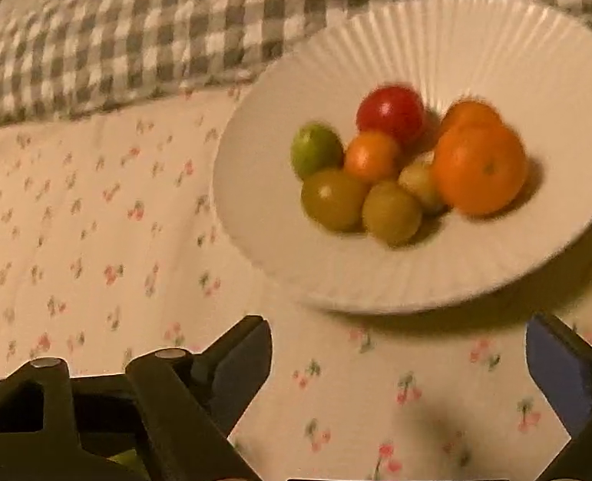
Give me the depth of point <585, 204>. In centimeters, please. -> about 20.3 cm
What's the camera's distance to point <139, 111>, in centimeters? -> about 43.7 cm
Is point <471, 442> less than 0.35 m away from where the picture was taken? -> yep
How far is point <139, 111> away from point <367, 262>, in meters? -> about 0.271 m
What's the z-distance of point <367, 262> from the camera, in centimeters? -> about 24.5 cm
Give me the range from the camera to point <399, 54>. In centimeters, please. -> about 32.3 cm
